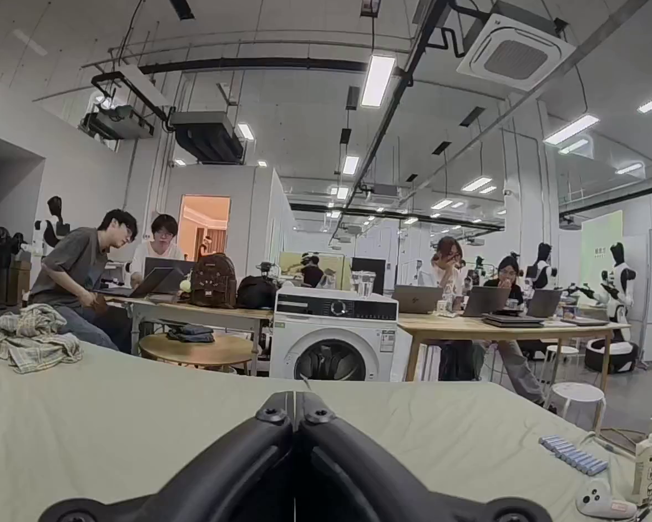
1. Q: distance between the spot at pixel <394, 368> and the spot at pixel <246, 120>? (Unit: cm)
584.7
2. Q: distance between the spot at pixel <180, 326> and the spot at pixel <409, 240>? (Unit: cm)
565.3
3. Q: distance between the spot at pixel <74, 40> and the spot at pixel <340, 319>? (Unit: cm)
590.9
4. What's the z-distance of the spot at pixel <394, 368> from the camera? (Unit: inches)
59.9
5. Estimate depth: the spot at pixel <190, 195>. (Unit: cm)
588.9
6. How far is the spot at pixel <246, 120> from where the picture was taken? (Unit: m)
5.865
